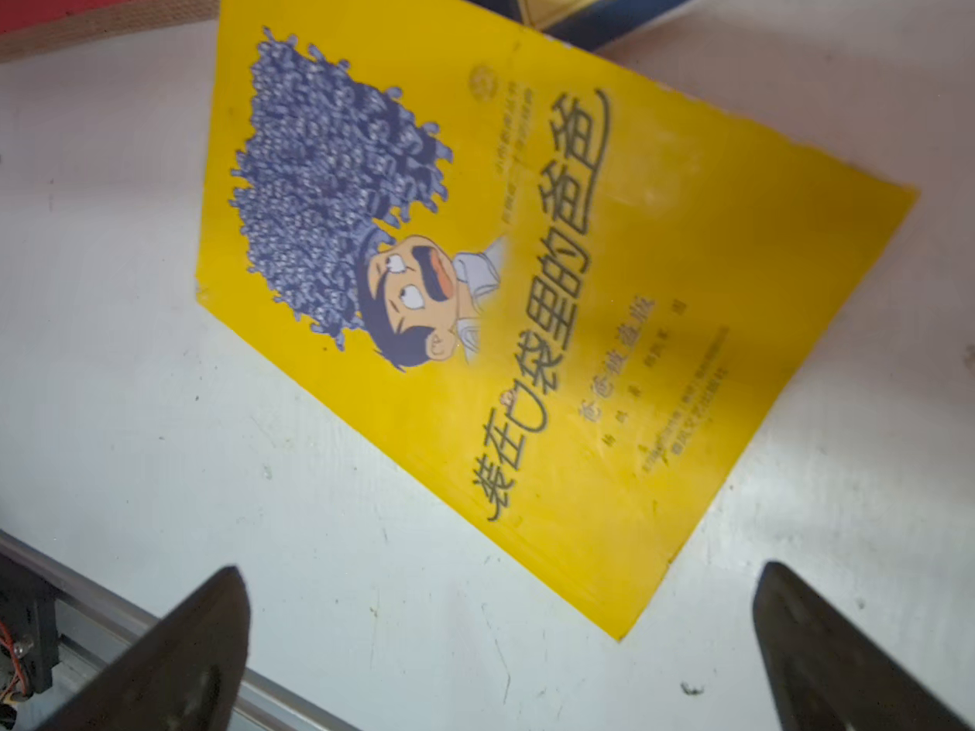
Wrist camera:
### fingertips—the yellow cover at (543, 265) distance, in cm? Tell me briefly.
Measured from the fingertips, the yellow cover at (543, 265) is 8cm away.

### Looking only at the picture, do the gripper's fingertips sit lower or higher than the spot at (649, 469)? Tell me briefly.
In the picture, the gripper's fingertips appear lower than the spot at (649, 469).

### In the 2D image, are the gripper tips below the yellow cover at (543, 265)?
Yes.

